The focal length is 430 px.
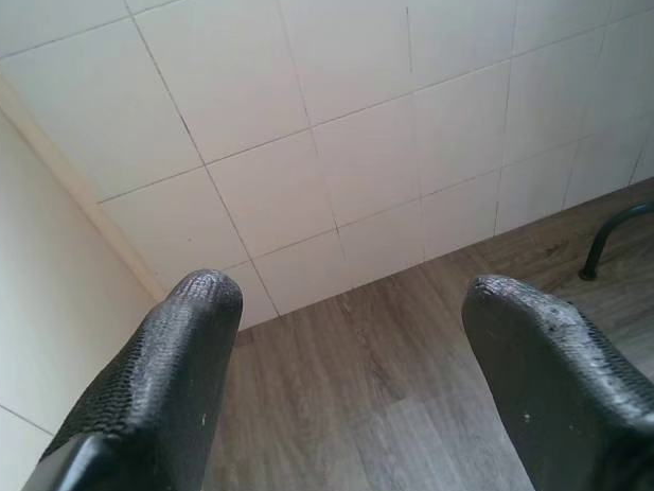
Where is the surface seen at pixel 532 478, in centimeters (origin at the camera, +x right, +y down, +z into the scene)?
(3.7, 4.2, 7.8)

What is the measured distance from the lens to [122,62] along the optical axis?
611 mm

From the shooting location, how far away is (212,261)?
2.967 feet

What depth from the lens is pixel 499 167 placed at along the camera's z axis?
3.112ft

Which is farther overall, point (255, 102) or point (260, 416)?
point (260, 416)

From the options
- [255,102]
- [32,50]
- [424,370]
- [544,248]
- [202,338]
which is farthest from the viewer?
[544,248]

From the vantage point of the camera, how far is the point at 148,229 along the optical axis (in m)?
0.815

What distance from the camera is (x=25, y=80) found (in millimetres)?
595

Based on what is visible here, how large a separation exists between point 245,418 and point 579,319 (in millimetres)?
918

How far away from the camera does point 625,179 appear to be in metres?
1.103

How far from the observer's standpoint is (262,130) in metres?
0.744

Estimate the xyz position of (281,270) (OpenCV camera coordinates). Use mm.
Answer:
(-104, 59, 976)

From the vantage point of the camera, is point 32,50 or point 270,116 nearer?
point 32,50

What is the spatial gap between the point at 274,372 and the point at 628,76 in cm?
97.5

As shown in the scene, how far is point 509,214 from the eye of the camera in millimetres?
1063

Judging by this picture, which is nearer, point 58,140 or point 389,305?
point 58,140

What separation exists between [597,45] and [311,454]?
953 mm

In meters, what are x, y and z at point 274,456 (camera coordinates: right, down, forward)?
(-0.103, 0.409, 0.830)

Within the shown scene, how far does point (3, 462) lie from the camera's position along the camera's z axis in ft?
1.268

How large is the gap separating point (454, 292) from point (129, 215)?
710 millimetres

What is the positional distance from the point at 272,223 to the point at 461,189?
1.395ft

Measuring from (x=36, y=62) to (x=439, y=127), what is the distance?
66.6cm

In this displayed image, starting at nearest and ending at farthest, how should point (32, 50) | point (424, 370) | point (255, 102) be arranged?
point (32, 50)
point (255, 102)
point (424, 370)
